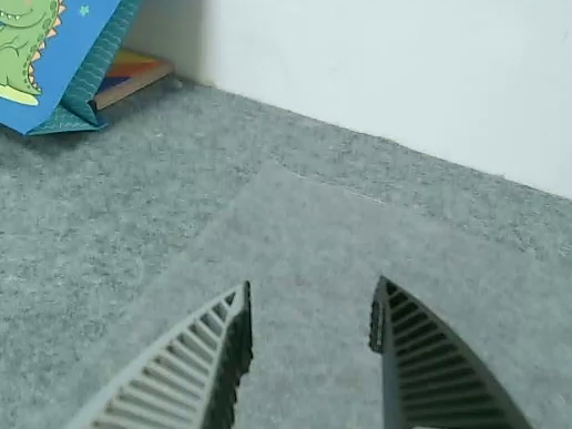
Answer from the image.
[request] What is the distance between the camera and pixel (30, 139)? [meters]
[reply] 0.395
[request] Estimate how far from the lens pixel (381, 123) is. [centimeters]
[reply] 46.8
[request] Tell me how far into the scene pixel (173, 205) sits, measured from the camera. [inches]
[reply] 14.0
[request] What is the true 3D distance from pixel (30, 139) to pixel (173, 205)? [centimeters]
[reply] 13.7
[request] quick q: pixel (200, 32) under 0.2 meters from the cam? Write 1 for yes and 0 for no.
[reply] 0
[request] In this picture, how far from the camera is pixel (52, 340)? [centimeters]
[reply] 25.6
